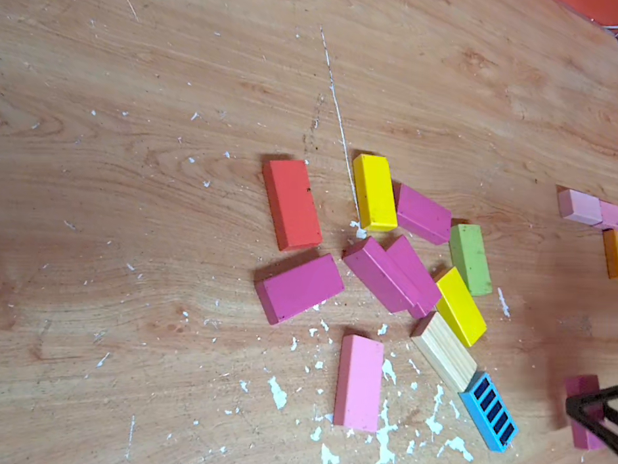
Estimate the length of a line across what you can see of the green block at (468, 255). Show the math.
True span ≈ 6.2 cm
Opposite edges: (462, 224), (476, 296)
Apparent span = √((476 - 462)² + (296 - 224)²) = 73 px
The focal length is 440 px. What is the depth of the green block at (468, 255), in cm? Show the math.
Depth = focal length × true span / apparent span = 440 × 6.2 / 73 = 37.4 cm
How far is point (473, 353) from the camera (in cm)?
39.0
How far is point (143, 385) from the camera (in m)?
0.25
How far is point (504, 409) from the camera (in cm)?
37.4
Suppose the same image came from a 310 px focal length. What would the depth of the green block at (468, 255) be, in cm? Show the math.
Depth = focal length × true span / apparent span = 310 × 6.2 / 73 = 26.3 cm
